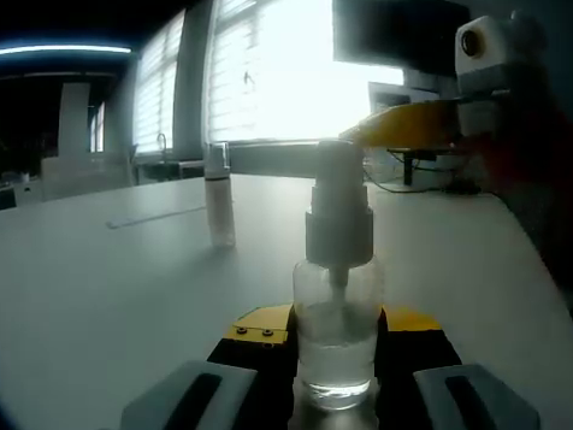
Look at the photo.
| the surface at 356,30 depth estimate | 71.1 centimetres |
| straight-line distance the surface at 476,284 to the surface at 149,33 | 487.6 centimetres |
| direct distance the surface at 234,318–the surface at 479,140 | 20.1 centimetres |
